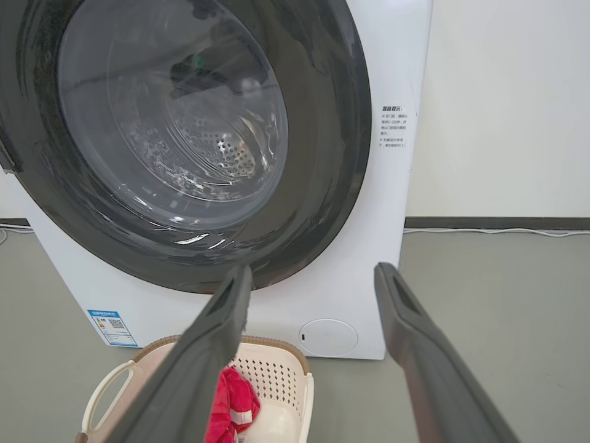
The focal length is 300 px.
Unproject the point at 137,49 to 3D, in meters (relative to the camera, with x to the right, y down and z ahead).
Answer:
(-0.200, -0.219, 0.407)

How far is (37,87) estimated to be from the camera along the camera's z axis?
0.40m

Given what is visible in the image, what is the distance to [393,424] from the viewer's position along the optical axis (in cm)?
48.2

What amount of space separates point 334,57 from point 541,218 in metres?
0.99

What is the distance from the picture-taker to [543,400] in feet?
1.60

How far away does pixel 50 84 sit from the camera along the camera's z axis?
0.40m

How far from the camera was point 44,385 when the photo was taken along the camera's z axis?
615 mm

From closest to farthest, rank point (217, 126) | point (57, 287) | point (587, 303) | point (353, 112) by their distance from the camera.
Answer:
point (353, 112)
point (217, 126)
point (587, 303)
point (57, 287)

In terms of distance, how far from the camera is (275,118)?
1.346 feet

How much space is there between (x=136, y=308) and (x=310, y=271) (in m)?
0.36

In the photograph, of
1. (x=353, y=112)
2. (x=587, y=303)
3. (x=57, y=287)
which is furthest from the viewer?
(x=57, y=287)

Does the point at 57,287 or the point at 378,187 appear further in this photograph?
the point at 57,287

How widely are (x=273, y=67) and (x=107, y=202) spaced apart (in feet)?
1.08

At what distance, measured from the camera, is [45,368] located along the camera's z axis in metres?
0.65

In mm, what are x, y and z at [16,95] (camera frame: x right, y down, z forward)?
(-357, -161, 400)

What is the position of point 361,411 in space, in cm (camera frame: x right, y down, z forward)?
(11.8, 34.0, 50.9)

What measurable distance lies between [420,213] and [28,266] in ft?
4.41

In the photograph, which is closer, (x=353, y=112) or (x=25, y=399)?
(x=353, y=112)

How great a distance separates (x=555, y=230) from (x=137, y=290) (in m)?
1.22

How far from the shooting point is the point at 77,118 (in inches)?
17.28

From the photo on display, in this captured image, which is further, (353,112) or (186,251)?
(186,251)

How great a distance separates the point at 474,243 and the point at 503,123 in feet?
1.17

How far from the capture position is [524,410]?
0.48 metres
